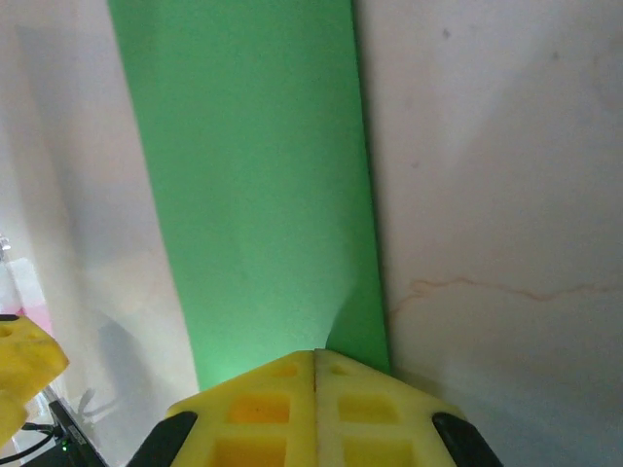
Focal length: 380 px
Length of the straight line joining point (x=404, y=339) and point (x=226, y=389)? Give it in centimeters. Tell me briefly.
My estimate is 3.7 centimeters.
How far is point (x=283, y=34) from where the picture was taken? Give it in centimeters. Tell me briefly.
Estimated at 7.8 centimeters.
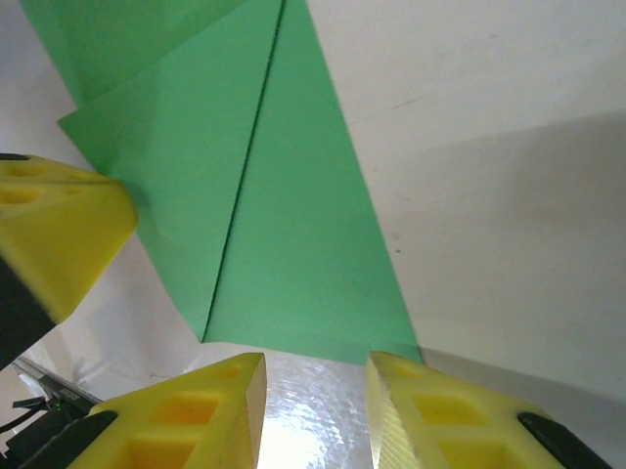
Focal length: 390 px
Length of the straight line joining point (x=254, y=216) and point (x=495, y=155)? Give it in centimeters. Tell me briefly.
My estimate is 6.5 centimeters.
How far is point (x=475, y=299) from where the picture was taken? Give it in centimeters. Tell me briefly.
Estimated at 8.0 centimeters.
